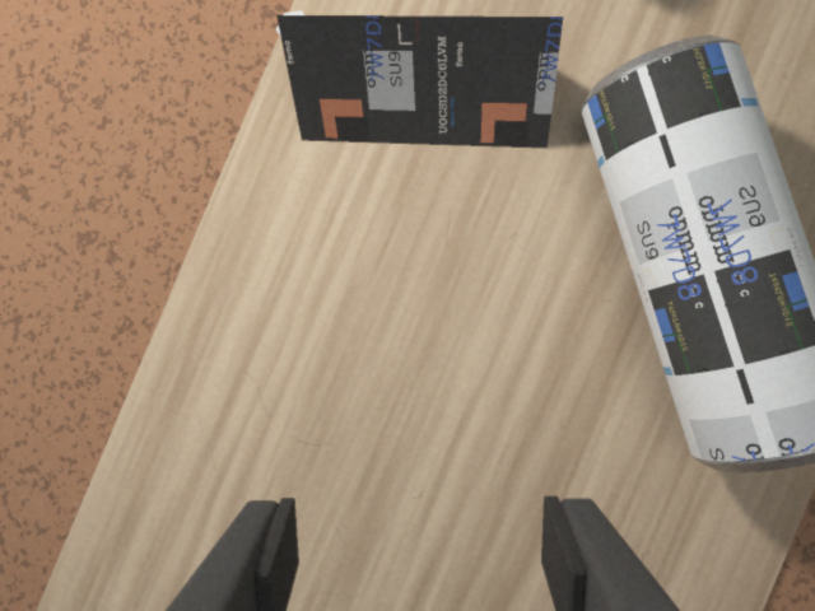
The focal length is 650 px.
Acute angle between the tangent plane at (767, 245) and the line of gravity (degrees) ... 76
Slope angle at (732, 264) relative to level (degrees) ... 12
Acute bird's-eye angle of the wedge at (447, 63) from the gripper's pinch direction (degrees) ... 5
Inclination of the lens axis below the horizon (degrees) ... 82
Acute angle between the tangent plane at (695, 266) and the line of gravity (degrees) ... 57
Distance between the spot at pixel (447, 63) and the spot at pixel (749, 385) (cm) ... 15
